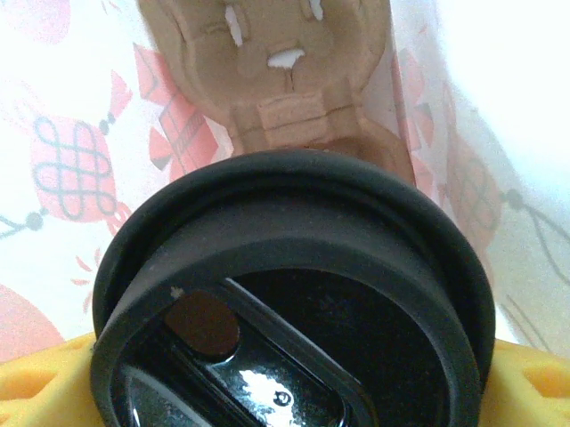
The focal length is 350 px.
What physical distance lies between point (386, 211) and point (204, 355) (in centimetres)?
4.7

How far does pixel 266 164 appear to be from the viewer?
6.5cm

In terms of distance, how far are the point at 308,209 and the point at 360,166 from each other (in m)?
0.013

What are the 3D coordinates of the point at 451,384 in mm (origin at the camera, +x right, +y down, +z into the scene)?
(31, 31, 65)

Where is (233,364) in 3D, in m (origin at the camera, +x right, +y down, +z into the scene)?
(-0.011, 0.030, 0.072)

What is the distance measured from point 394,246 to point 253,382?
41 mm

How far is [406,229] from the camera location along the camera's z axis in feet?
0.224

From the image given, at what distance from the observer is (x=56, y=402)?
6.8 centimetres

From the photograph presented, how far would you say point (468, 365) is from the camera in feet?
0.205

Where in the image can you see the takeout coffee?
(293, 267)

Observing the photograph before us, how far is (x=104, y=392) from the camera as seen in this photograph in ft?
0.229

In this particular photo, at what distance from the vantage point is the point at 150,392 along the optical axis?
0.229 feet

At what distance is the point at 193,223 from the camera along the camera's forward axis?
6.8 centimetres

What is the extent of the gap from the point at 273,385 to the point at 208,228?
0.037 metres

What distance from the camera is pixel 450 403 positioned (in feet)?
0.222
